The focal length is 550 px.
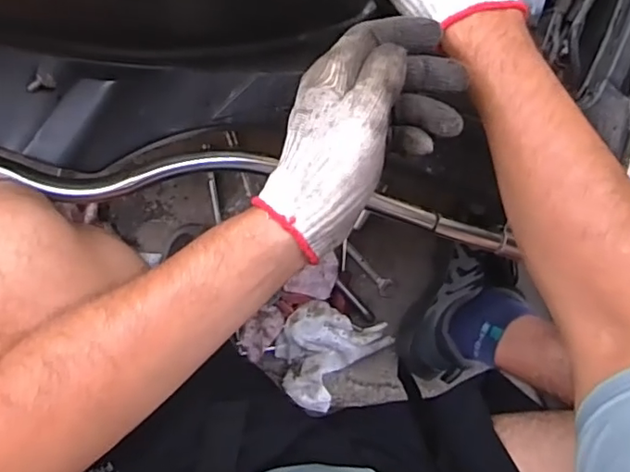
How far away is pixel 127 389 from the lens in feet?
1.040

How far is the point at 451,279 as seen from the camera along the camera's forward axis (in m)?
0.759

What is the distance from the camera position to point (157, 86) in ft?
1.229

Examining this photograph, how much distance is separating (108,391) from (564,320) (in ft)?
0.945

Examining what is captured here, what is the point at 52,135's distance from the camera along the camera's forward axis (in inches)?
13.71

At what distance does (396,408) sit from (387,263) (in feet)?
0.877

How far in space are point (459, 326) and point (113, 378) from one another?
504 millimetres

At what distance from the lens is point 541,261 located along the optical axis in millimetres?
370

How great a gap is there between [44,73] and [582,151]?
0.337m

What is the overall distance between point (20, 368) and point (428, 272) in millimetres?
615

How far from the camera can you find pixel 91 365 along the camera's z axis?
0.305 meters

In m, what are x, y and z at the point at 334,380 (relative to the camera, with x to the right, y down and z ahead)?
(0.030, 0.216, 0.825)

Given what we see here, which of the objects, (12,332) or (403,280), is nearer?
(12,332)

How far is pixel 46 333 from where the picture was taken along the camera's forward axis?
1.017 ft

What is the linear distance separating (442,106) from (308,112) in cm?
8.9

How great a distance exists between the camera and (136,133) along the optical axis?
1.234 ft

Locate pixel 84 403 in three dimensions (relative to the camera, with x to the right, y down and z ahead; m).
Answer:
(-0.127, 0.092, 0.306)

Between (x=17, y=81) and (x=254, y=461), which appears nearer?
(x=17, y=81)

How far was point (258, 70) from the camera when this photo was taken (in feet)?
1.345

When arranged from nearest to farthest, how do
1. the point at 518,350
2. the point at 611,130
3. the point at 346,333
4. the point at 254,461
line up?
the point at 254,461
the point at 611,130
the point at 518,350
the point at 346,333

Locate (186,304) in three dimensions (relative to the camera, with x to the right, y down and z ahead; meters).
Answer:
(-0.072, 0.038, 0.312)

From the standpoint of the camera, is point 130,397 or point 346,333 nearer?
point 130,397

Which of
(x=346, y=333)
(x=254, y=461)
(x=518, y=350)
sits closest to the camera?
(x=254, y=461)
